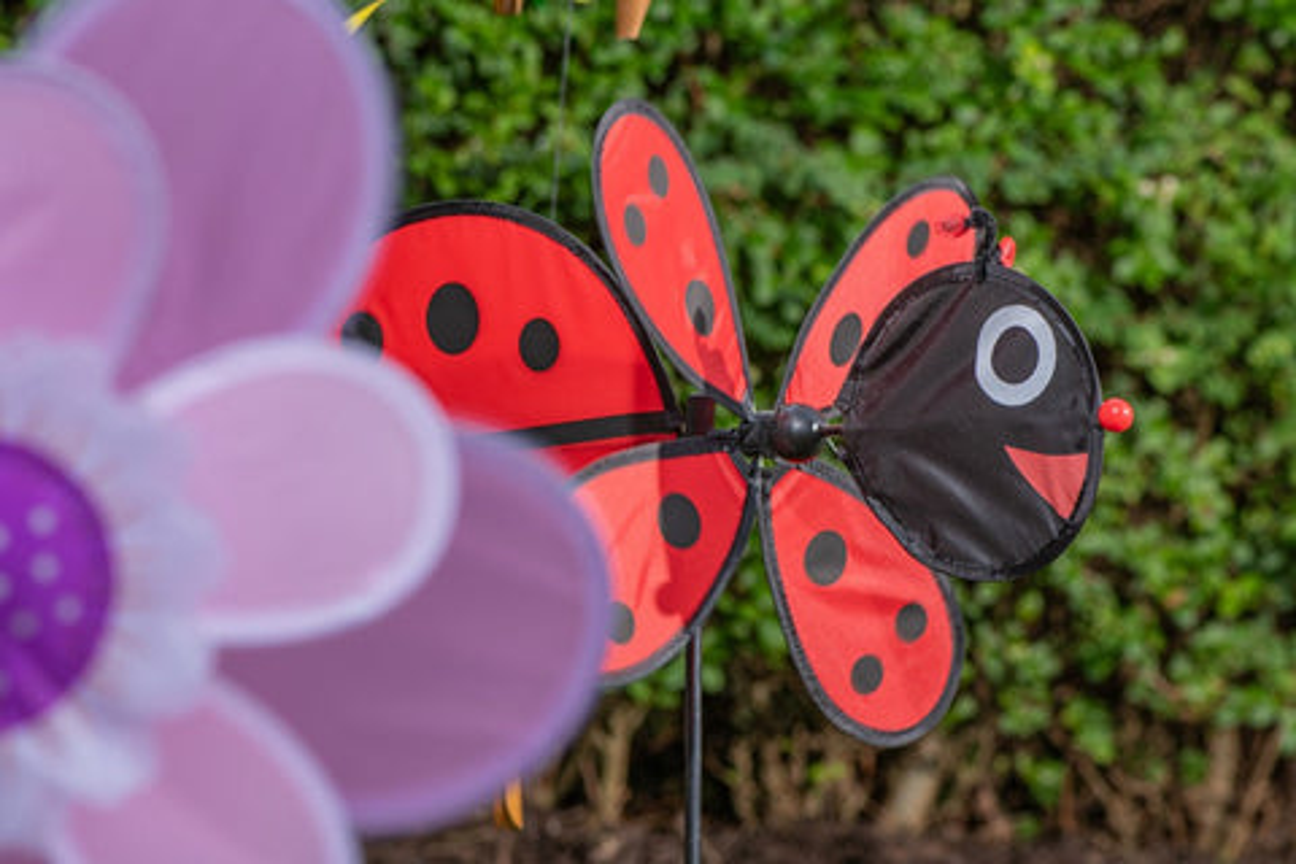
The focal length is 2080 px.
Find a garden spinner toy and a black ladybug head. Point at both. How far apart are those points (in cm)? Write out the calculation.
Garden spinner toy: at (857, 379), depth ≈ 106.0 cm
Black ladybug head: at (976, 422), depth ≈ 101.5 cm
Gap across the image ≈ 5.8 cm
Depth gap = 106.0 - 101.5 = 4.5 cm
Total distance = sqrt(gap across the image^2 + depth gap^2) = sqrt(5.8^2 + 4.5^2) = 7.3 cm
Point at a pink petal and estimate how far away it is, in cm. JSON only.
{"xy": [457, 657], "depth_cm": 71.4}
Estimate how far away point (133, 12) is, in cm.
70.1
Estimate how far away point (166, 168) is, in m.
0.706
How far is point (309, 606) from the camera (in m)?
0.697
